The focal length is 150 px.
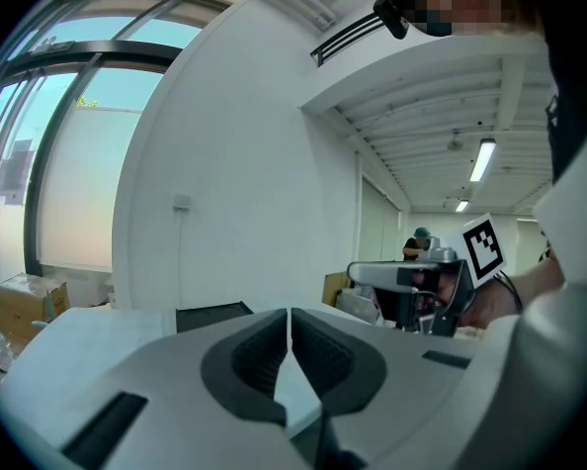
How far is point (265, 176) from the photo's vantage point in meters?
1.01

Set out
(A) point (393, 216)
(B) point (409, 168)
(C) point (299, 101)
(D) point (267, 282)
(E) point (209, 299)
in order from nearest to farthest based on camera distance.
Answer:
(E) point (209, 299) < (D) point (267, 282) < (C) point (299, 101) < (B) point (409, 168) < (A) point (393, 216)

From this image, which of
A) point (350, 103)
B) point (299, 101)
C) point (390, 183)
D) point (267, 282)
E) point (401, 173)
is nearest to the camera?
point (267, 282)

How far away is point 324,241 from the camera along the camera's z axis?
4.811 feet

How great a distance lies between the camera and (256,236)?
3.261 ft

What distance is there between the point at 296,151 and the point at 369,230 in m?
2.04

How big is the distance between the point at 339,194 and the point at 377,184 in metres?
1.54

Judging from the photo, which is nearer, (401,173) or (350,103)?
(350,103)

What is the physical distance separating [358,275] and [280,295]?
1.07 m

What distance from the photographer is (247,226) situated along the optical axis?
3.113 ft

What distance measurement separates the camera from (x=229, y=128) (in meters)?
0.82

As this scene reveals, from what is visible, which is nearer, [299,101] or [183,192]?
[183,192]

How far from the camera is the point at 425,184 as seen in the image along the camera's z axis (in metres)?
2.65

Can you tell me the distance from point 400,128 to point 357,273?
2.32 meters

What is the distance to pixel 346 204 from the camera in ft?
5.64

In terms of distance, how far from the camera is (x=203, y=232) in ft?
2.54

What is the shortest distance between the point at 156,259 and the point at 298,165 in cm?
121.1

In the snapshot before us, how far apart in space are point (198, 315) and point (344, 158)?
78.27 inches

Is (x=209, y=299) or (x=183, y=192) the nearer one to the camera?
(x=183, y=192)

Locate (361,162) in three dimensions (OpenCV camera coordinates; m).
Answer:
(0.968, -1.032, 1.918)

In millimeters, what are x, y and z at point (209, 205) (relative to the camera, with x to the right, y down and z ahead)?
(-485, -175, 792)

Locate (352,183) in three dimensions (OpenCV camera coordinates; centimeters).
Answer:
(75.8, -66.4, 180.5)

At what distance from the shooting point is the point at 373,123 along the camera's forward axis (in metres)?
1.48
